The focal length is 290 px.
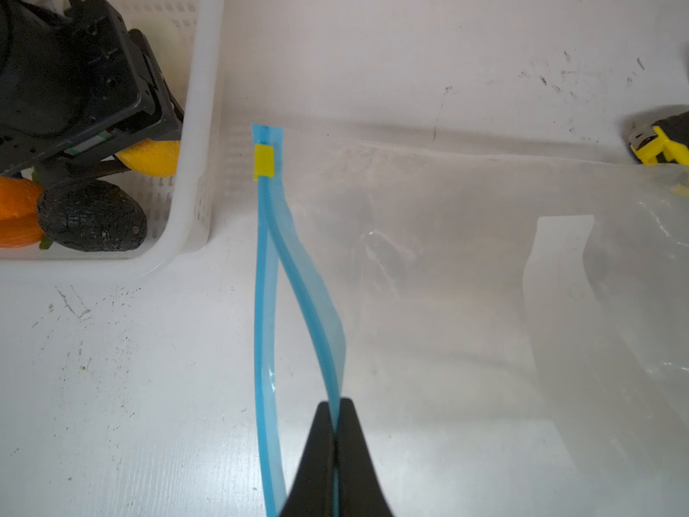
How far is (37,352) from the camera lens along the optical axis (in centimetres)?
25.2

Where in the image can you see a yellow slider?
[263,161]

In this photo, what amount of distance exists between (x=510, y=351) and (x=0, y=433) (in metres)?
0.437

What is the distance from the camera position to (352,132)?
0.284m

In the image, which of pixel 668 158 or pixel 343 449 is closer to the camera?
pixel 343 449

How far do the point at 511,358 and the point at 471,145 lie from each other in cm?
18.4

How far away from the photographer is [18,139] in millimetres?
159

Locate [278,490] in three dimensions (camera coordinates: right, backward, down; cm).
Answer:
(-5.3, -23.2, 17.2)

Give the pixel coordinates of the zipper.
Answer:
[264, 268]

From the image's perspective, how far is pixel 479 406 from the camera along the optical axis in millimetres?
243

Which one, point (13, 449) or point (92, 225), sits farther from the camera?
point (13, 449)

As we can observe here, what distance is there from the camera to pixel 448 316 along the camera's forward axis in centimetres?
25.4

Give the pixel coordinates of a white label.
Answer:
[555, 268]

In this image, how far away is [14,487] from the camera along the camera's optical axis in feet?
0.771

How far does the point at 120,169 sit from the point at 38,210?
63mm

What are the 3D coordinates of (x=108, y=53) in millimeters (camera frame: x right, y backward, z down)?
(-134, -157, -109)

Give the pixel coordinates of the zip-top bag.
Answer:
[425,268]

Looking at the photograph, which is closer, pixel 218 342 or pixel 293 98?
pixel 218 342

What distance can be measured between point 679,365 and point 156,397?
1.433ft

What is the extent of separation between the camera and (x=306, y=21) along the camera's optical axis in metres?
0.308

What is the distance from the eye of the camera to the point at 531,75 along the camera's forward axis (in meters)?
0.294
